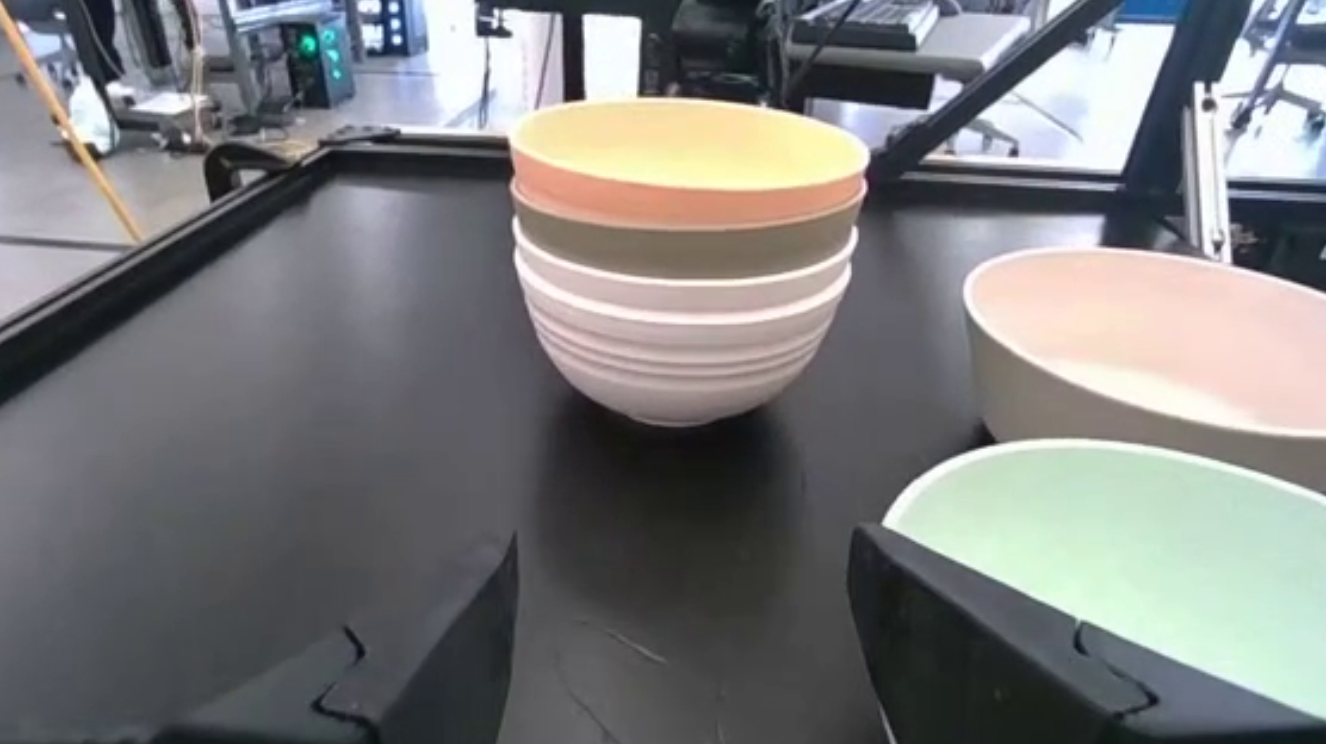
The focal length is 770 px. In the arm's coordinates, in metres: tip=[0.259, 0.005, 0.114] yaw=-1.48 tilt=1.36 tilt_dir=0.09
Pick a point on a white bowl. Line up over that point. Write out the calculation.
White bowl: at (683, 368)
Spot straight below the gripper: below the picture
Gap right in the picture ≈ 0.017 m
Gap up in the picture ≈ 0.194 m
Picture right, in the arm's axes = (cos(yaw), sin(yaw)) = (cos(-1.48), sin(-1.48)) = (0.091, -0.996)
Picture up, in the arm's axes = (-sin(yaw), cos(yaw)) = (0.996, 0.091)
Move = gap right · picture right + gap up · picture up = 0.017 · (0.091, -0.996) + 0.194 · (0.996, 0.091) = (0.195, 0.001) m
New position = tip + move = (0.259, 0.005) + (0.195, 0.001) = (0.454, 0.006) m
Length of the move = √(0.195² + 0.001²) = 0.195 m
Lined up before the move (within 0.02 m)? 0.195 ≥ 0.02, so no
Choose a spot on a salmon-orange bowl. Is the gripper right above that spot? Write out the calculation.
Salmon-orange bowl: at (676, 163)
Spot straight below the gripper: below the picture
Gap right in the picture ≈ 0.018 m
Gap up in the picture ≈ 0.319 m
Picture right, in the arm's axes = (cos(yaw), sin(yaw)) = (cos(-1.48), sin(-1.48)) = (0.091, -0.996)
Picture up, in the arm's axes = (-sin(yaw), cos(yaw)) = (0.996, 0.091)
Move = gap right · picture right + gap up · picture up = 0.018 · (0.091, -0.996) + 0.319 · (0.996, 0.091) = (0.319, 0.011) m
New position = tip + move = (0.259, 0.005) + (0.319, 0.011) = (0.578, 0.016) m
Length of the move = √(0.319² + 0.011²) = 0.319 m
Lined up (within 0.02 m)? 0.319 ≥ 0.02, so no
